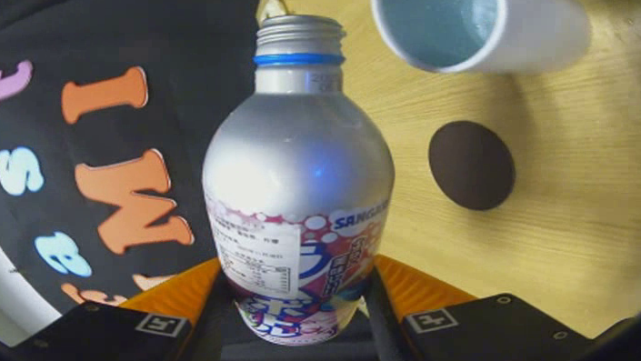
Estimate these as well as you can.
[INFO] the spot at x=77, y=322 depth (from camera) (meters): 0.059
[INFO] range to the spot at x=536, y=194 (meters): 0.140
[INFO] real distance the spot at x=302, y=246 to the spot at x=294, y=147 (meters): 0.033
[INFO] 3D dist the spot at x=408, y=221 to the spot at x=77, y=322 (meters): 0.287
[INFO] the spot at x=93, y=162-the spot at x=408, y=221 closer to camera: spot at x=408, y=221
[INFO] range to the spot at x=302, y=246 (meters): 0.084
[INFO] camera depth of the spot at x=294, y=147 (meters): 0.077
